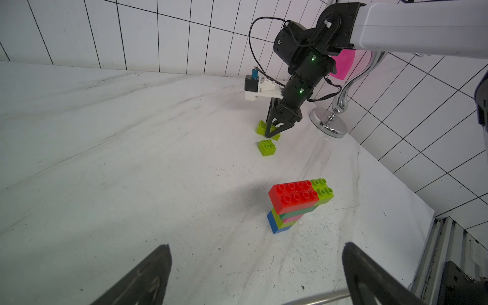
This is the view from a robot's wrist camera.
Prompt: If this image were projected onto a see-through screen, is the lime rectangular brick at pixel (324,191) on the left or right for viewers on the projector's side?
Response: right

Prompt: If this photo were rotated 180 degrees, which would then sit nearer the top edge, the red block at pixel (293,196) or the green toy block at pixel (267,147)?
Response: the red block

Prompt: Which is safer from a crop that removes the bottom part of the photo, the red block at pixel (293,196) or the green toy block at pixel (267,147)?
Response: the green toy block

